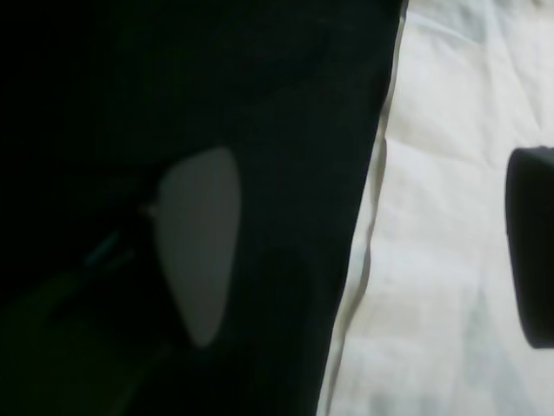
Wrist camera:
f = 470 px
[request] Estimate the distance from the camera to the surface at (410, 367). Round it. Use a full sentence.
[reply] From the viewpoint of this photo, the surface at (410, 367) is 22 cm away.
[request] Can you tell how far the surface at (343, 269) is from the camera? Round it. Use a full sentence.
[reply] The estimated depth of the surface at (343, 269) from the camera is 23 cm.
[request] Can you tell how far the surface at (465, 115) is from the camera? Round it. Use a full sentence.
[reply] The depth of the surface at (465, 115) is 23 cm.
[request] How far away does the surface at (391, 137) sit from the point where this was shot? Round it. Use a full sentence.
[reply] Seen from the camera, the surface at (391, 137) lies at a depth of 23 cm.
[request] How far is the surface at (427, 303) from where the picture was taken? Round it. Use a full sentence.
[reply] The surface at (427, 303) sits 22 cm from the camera.
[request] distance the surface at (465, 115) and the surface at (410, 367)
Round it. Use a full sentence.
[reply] The surface at (465, 115) and the surface at (410, 367) are 13 cm apart.
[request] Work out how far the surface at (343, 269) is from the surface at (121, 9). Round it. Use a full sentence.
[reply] As the crow flies, the surface at (343, 269) to the surface at (121, 9) is 17 cm.
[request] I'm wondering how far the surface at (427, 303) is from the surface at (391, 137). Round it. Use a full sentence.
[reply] The distance from the surface at (391, 137) to the surface at (427, 303) is 8 cm.
